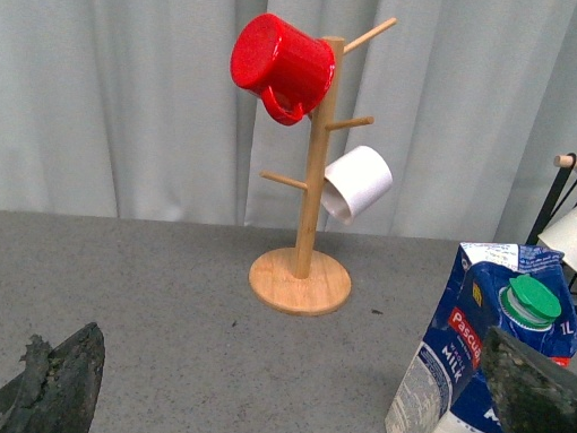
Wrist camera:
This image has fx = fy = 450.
Q1. Scanning the photo from top to bottom, which of the wooden mug tree or the red mug would you reach last?
A1. the wooden mug tree

Q2. If you scatter-plot the objects' pixel coordinates on matplotlib's default y-up axes without inverting them, which of the red mug or the wooden mug tree is plotted higher?
A2. the wooden mug tree

